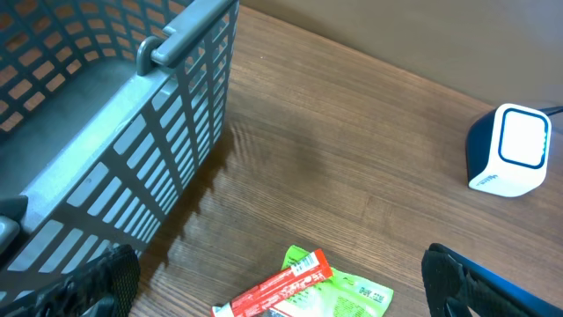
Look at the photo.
### Need to know the nearer one: the point at (x=73, y=167) or the point at (x=328, y=97).
point at (x=73, y=167)

### Need to know the nearer one: the point at (x=497, y=69) or the point at (x=199, y=205).
point at (x=199, y=205)

### Need to know the nearer one: the point at (x=191, y=270) or the point at (x=123, y=104).
point at (x=123, y=104)

### Estimate the real-world distance between the point at (x=199, y=205) and the point at (x=73, y=167). Report lengths in centimetres. No need to be exact. Leave out the unit.
26

### Tell me the distance from the camera to the point at (x=20, y=70). Report lengths in centimetres. No need to be exact. Leave out the unit.
35

